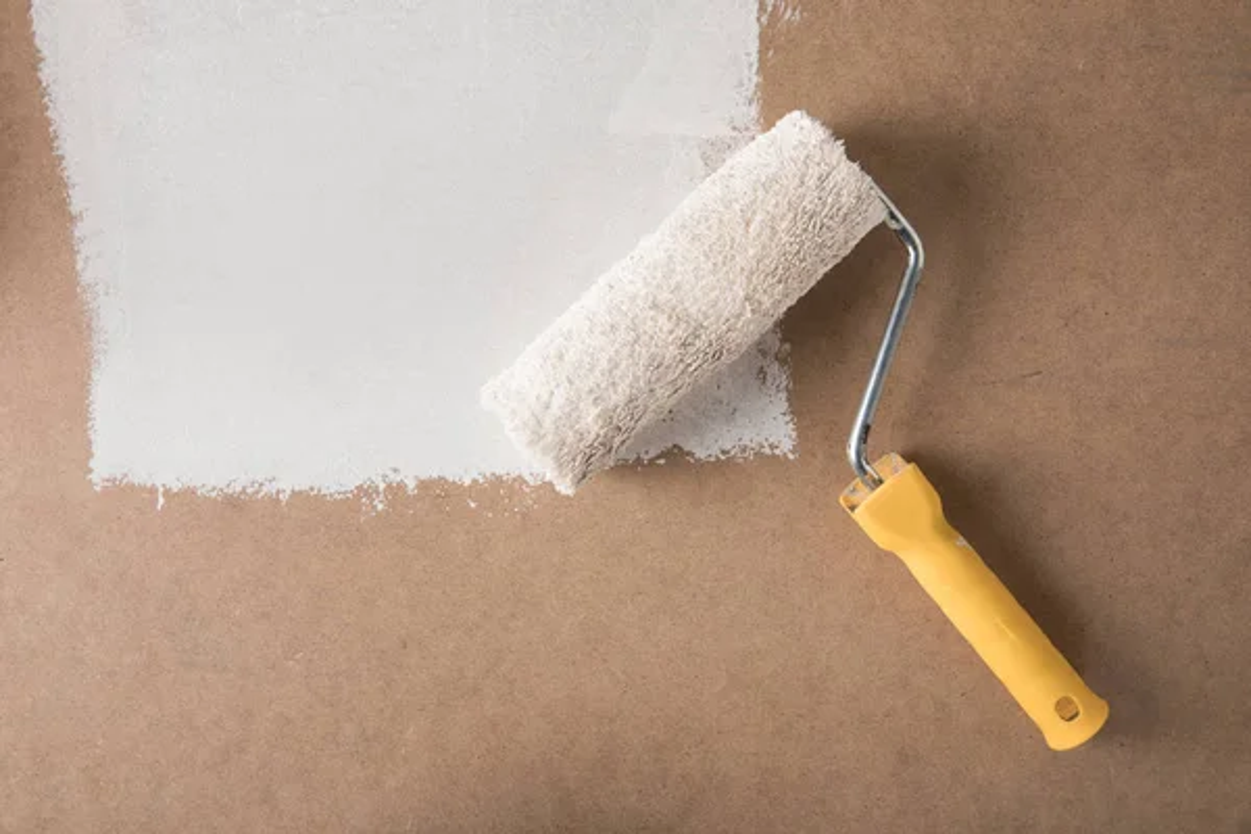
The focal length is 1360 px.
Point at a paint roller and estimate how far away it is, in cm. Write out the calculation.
Location: (714, 326)
Opposite edges: (639, 244), (1101, 720)
Apparent size = √((1101 - 639)² + (720 - 244)²) = 663 px
Actual size ≈ 26.4 cm
Distance = focal length · actual size / apparent size = 1360 · 26.4 / 663 = 54.2 cm
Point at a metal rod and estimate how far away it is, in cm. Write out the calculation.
Location: (887, 347)
Opposite edges: (857, 476), (910, 224)
Apparent size = √((910 - 857)² + (476 - 224)²) = 258 px
Actual size ≈ 10.7 cm
Distance = focal length · actual size / apparent size = 1360 · 10.7 / 258 = 56.4 cm
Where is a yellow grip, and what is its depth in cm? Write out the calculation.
Location: (976, 603)
Opposite edges: (878, 463), (1089, 737)
Apparent size = √((1089 - 878)² + (737 - 463)²) = 346 px
Actual size ≈ 14.1 cm
Distance = focal length · actual size / apparent size = 1360 · 14.1 / 346 = 55.4 cm
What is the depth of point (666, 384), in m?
0.546
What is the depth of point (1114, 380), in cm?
58.6
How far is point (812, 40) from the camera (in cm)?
58.4
